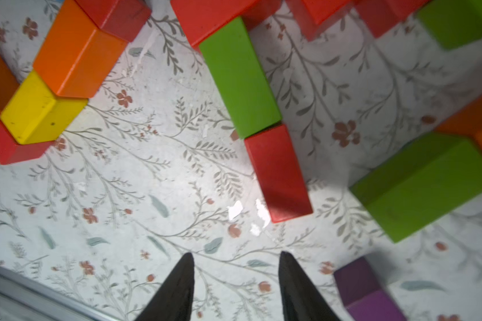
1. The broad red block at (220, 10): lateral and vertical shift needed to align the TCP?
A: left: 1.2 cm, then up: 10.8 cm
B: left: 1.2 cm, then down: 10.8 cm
A
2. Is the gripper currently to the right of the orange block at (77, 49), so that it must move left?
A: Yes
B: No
A
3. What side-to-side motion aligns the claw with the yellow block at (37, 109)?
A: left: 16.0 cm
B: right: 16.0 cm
A
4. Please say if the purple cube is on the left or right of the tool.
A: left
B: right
B
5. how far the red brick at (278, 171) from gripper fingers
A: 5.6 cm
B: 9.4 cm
A
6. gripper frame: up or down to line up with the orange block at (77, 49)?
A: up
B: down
A
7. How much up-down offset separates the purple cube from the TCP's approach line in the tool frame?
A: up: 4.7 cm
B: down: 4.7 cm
B
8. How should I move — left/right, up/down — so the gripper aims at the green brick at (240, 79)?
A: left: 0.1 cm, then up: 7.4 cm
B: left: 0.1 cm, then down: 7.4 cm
A
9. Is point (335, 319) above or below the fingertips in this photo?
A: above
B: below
B
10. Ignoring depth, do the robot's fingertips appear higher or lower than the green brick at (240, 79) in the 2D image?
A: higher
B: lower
B
